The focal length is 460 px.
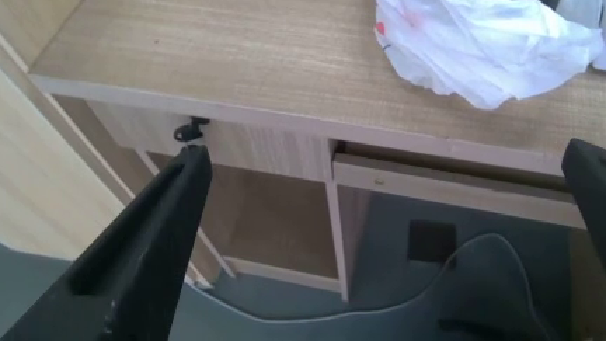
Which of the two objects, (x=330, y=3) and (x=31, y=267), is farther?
(x=31, y=267)

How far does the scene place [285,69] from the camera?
1.564ft

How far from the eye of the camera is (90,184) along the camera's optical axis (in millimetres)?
692

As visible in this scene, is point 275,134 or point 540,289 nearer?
point 275,134

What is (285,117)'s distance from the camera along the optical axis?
450 millimetres

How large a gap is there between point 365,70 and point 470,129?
123 millimetres

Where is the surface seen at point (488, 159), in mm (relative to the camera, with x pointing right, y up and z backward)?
(175, 10, -419)

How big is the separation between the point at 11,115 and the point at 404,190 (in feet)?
1.54

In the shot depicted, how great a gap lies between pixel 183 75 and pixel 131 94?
5.6 cm

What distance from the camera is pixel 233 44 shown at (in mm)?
503

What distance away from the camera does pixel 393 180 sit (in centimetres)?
53.1

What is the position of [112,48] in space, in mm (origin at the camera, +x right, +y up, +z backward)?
(-204, 132, -515)

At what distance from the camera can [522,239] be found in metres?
1.09

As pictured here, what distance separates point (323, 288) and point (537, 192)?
0.66m

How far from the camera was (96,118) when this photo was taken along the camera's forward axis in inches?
23.89

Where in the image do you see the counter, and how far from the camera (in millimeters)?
(244, 44), 502 millimeters

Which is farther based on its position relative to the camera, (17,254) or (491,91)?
(17,254)

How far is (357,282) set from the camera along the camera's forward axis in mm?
1075
